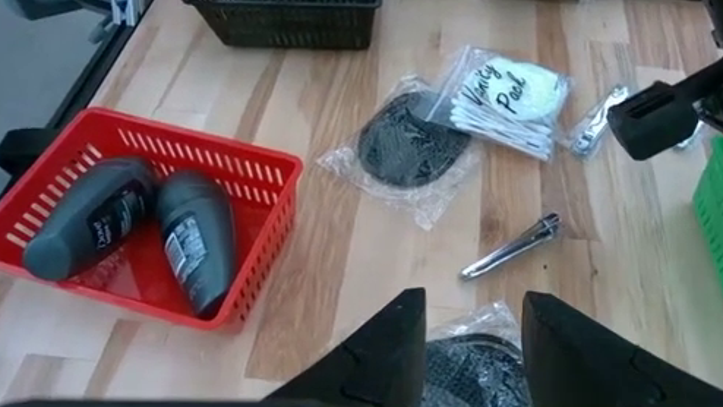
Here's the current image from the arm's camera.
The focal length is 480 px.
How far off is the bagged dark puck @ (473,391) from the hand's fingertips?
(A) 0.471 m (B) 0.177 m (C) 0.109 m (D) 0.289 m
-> B
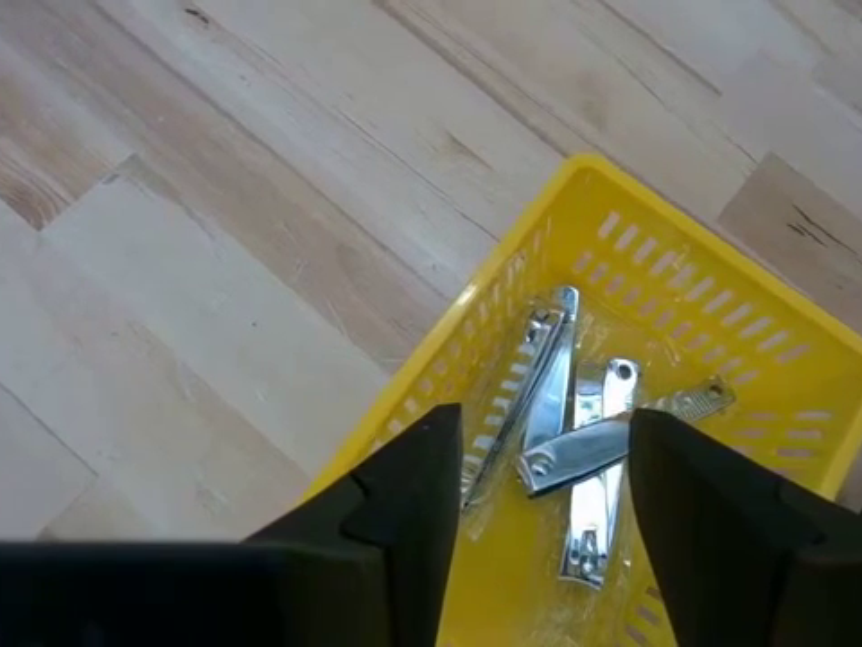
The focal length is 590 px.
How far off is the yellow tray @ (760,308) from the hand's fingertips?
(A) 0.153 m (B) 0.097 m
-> B
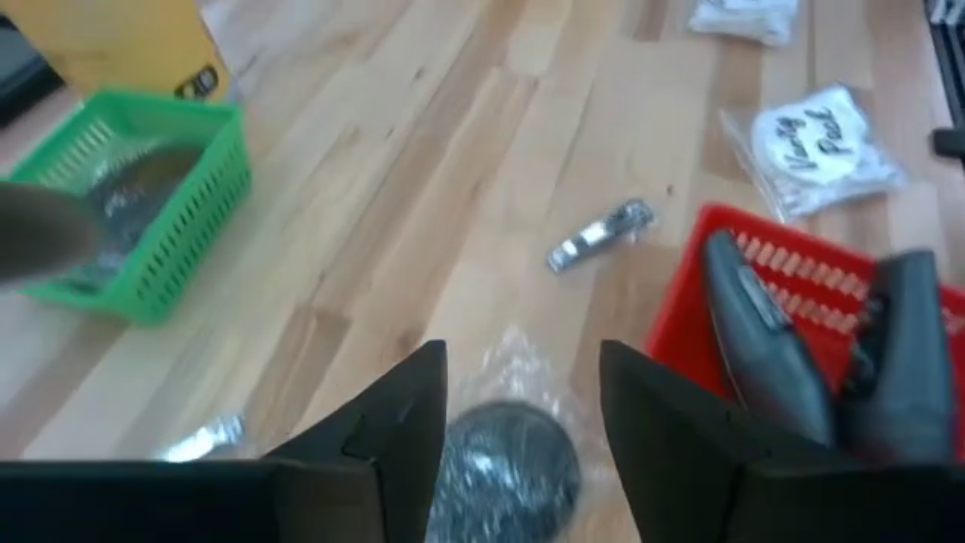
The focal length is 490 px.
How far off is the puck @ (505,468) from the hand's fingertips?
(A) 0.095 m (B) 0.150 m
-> B
